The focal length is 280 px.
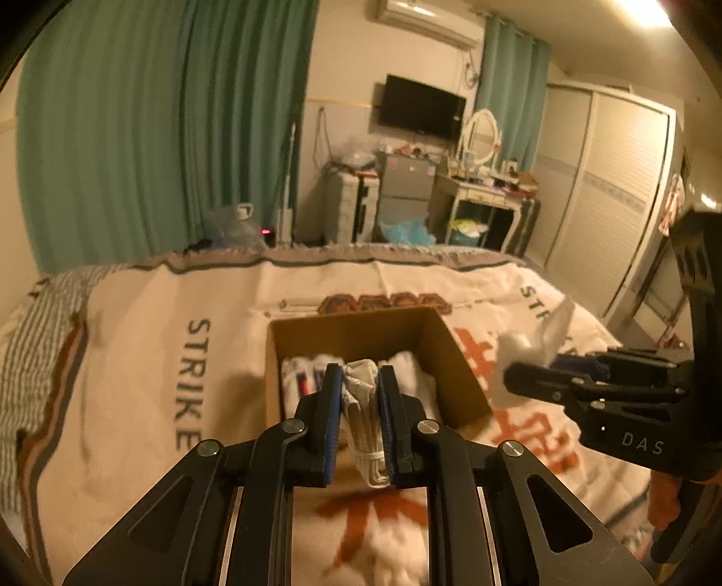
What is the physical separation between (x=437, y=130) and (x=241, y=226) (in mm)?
1687

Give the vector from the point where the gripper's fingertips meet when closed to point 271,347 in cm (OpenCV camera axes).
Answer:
(-10.2, 1.8, 18.8)

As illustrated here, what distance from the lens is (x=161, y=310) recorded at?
0.407 meters

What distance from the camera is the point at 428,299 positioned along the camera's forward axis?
0.558 m

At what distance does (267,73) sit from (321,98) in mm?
469

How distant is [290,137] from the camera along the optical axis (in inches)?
69.67

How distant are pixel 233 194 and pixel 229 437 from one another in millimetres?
2052

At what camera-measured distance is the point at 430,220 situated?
223.5 centimetres

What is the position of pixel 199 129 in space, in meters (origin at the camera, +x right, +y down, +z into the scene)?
(-1.148, -1.258, 1.481)

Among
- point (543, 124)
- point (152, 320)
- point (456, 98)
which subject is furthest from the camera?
point (543, 124)

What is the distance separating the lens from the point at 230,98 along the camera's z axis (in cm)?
144.3

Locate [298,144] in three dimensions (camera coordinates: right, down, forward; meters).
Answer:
(-0.445, -1.179, 1.799)

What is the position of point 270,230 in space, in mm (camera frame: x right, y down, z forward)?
(-712, -594, 2127)

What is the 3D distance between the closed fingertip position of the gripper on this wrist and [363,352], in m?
0.262

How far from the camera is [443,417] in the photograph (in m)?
0.332

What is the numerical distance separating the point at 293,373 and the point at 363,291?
0.846 ft

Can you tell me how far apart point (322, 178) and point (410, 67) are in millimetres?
1178

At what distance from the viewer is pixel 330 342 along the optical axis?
0.362m

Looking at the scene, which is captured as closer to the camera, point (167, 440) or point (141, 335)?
point (167, 440)

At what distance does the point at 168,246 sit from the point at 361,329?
1.737 m

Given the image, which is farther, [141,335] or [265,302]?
[265,302]

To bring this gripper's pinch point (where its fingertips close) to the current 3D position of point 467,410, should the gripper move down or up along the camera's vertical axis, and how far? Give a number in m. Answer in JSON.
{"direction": "down", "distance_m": 0.087}

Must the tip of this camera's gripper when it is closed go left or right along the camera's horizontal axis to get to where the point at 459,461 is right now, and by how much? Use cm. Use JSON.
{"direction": "right", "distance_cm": 2.7}

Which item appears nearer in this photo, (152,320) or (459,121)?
(152,320)

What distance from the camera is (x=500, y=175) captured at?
2060 mm

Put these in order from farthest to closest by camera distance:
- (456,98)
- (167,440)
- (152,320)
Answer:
(456,98) > (152,320) > (167,440)

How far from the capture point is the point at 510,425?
13.65 inches
